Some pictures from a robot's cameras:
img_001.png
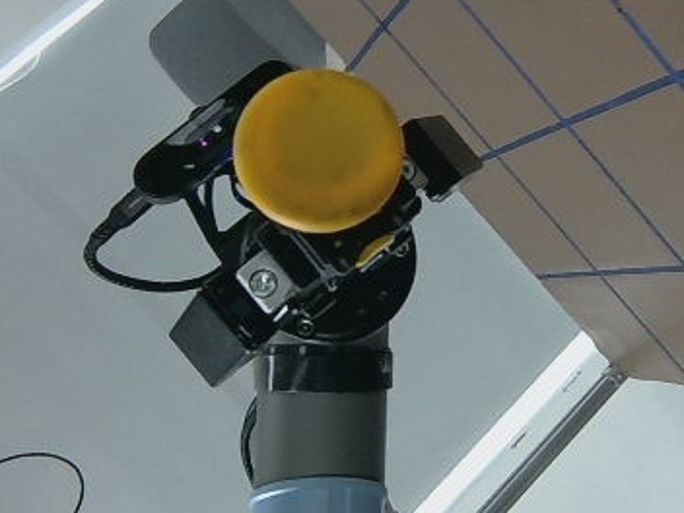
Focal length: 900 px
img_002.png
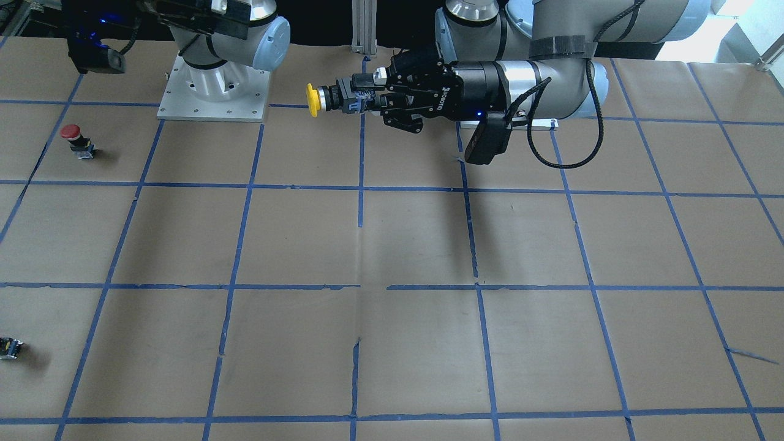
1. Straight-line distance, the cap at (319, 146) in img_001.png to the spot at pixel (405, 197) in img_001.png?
Best guess: 4.6 cm.
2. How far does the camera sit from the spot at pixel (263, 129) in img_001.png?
The camera is 28.6 cm from the spot at pixel (263, 129) in img_001.png.
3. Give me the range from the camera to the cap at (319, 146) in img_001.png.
Somewhere near 28.1 cm.
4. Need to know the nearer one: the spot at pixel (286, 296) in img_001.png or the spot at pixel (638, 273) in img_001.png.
It looks like the spot at pixel (286, 296) in img_001.png is nearer.
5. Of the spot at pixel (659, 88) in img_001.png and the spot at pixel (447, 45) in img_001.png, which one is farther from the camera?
The farther one is the spot at pixel (447, 45) in img_001.png.
